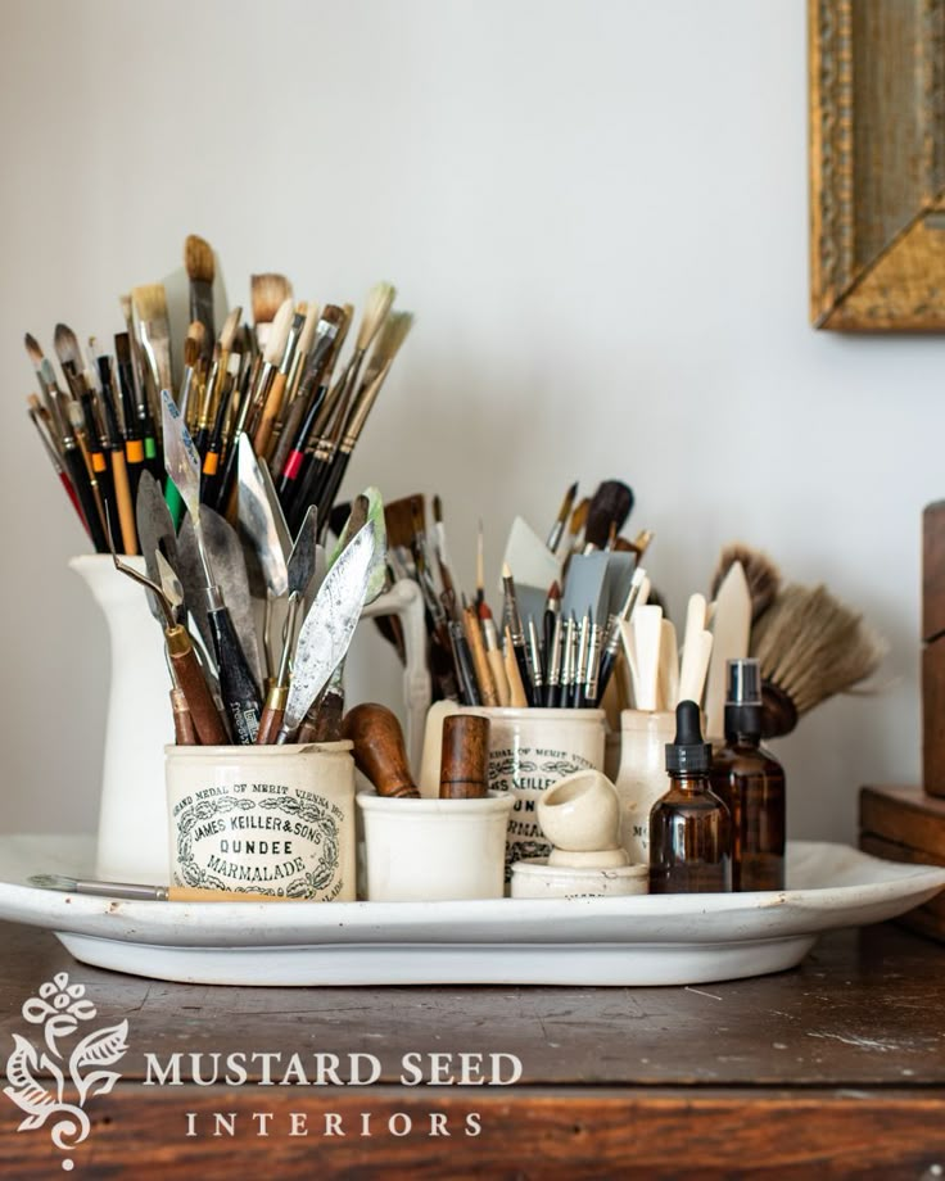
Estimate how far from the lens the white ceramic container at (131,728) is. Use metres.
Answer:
1.005 metres.
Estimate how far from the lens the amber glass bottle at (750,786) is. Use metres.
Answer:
1.008 metres.
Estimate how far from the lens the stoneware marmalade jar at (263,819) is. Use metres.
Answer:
0.910 metres.
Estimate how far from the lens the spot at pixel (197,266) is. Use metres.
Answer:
1.033 metres.
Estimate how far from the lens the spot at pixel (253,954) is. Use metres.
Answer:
0.898 metres.
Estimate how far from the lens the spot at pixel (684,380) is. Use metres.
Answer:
1.219 metres.
